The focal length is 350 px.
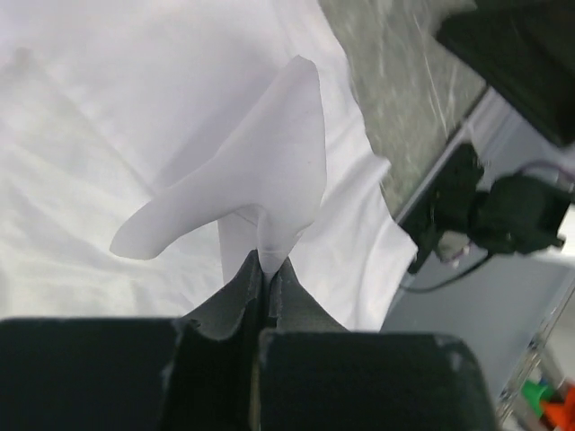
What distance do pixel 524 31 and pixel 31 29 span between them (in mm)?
294

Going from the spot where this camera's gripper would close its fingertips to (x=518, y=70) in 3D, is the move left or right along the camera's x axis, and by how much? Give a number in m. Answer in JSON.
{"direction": "right", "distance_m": 0.108}

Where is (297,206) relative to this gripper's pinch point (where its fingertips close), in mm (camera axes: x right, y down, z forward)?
(12, -23, 21)

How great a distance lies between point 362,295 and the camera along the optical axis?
16.86 inches

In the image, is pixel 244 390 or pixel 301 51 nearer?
pixel 244 390

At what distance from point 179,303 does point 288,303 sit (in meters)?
0.266

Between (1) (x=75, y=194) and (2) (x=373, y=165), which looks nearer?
(1) (x=75, y=194)

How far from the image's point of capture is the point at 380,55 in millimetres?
398

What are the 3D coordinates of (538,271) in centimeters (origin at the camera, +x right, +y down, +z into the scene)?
(48.5, 10.3, 66.7)

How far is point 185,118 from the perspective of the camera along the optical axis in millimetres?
302

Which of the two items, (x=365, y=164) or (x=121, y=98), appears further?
(x=365, y=164)

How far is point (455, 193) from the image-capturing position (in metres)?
0.453

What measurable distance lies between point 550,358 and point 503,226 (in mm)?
429

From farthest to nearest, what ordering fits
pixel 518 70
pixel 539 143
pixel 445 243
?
pixel 539 143
pixel 445 243
pixel 518 70

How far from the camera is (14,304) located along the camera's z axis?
0.864ft

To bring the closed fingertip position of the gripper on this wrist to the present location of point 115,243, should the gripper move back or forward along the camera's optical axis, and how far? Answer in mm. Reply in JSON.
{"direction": "forward", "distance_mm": 141}

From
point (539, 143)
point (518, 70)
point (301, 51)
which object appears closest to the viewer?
point (518, 70)

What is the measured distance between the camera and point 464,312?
0.573m

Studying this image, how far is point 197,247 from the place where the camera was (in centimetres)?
32.7

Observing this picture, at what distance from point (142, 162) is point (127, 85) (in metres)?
0.060

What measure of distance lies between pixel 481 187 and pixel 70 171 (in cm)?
52.9

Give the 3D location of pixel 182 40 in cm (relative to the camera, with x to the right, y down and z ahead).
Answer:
(-8.6, -14.7, 29.0)

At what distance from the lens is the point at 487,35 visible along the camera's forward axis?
0.153 meters

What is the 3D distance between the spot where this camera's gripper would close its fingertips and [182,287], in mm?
206

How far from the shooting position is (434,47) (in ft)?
1.436

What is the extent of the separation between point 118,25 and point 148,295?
222mm

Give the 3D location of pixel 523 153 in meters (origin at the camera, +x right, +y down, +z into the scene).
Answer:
(0.396, -0.108, 0.580)
